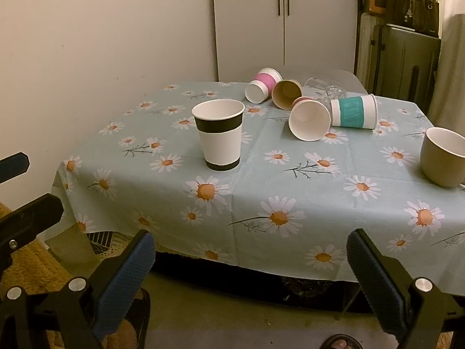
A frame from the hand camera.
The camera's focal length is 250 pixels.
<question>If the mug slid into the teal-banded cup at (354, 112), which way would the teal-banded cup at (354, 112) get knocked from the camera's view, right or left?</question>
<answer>left</answer>
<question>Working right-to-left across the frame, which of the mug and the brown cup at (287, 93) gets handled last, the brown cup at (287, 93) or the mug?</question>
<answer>the brown cup</answer>
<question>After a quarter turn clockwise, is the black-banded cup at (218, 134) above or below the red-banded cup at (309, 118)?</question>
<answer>above</answer>
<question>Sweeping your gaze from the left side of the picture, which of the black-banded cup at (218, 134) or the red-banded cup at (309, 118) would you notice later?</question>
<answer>the red-banded cup</answer>
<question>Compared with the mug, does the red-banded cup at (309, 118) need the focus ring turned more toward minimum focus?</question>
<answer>no</answer>
